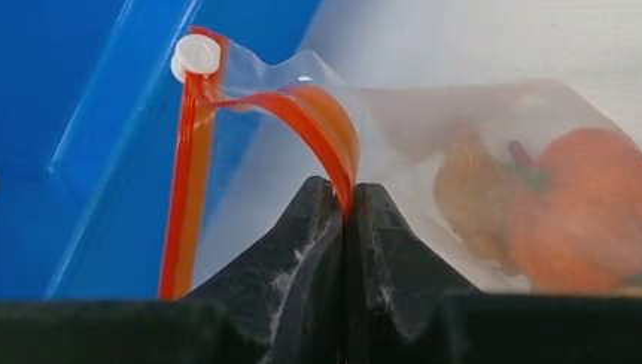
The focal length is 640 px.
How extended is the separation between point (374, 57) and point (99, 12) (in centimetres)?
33.5

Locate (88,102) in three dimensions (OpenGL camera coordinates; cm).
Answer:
(-23.8, 8.3, -66.7)

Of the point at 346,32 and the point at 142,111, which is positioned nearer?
the point at 142,111

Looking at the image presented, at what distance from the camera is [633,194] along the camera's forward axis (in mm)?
329

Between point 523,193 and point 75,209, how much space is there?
451 mm

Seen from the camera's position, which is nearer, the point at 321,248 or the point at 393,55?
the point at 321,248

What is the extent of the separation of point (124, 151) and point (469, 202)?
21.4cm

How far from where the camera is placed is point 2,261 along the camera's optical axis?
1.957ft

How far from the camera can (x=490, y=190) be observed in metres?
0.375

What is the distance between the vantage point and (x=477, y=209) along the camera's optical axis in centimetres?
37.5

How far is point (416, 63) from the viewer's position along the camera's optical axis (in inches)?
17.02

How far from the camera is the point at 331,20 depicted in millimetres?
486

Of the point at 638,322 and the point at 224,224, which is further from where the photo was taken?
the point at 224,224

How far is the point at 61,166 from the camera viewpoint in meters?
0.675

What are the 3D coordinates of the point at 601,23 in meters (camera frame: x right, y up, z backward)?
(0.164, 0.092, -0.359)

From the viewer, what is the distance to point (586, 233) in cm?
33.7

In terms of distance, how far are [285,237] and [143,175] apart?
1.133 feet

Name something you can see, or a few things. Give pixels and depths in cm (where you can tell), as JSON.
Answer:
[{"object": "orange round fruit", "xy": [587, 206], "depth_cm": 34.1}, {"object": "zipper", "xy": [318, 120]}]
